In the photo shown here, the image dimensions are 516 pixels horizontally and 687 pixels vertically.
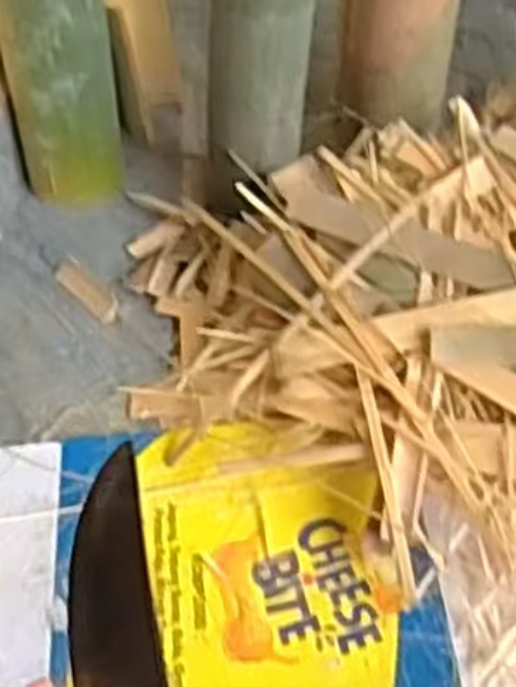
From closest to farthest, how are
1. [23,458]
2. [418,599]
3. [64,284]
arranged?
[418,599]
[23,458]
[64,284]

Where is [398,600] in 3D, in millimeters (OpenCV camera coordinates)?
(94, 171, 723)

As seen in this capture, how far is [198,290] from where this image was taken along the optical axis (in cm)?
91.5

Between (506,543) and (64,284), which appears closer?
(506,543)

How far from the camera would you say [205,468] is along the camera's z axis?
2.628 feet

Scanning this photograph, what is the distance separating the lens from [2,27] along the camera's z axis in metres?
0.90

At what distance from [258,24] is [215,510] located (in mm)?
373

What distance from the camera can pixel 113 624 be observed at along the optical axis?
0.40m

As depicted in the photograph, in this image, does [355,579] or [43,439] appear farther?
[43,439]

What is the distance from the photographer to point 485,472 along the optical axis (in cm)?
74.7

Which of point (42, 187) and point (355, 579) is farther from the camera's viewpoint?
point (42, 187)

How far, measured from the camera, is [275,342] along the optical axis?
81.0cm

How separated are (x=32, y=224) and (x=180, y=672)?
45.8cm

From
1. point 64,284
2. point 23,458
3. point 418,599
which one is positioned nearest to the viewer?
point 418,599

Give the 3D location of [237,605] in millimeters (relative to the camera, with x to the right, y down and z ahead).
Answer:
(-13, 173, 729)

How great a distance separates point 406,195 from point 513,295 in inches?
4.97

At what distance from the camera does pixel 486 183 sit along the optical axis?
856mm

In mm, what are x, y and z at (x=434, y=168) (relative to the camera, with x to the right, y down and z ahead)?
(149, -147, 881)

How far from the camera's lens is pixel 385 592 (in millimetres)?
728

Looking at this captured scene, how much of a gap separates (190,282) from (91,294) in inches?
3.39

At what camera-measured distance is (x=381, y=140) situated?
0.91 metres

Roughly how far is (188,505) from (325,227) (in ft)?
0.79

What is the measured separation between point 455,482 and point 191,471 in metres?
0.19
